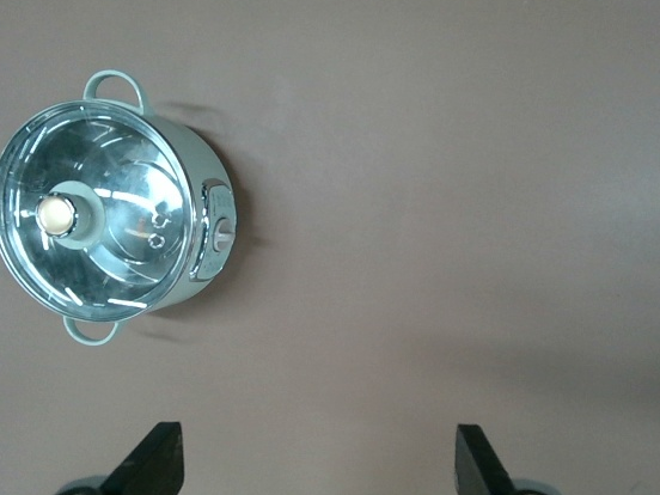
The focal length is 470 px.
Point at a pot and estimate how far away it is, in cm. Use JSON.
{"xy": [103, 257], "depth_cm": 56.9}
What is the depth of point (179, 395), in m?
0.674
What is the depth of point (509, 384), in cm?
61.0
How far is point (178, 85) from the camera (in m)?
0.611
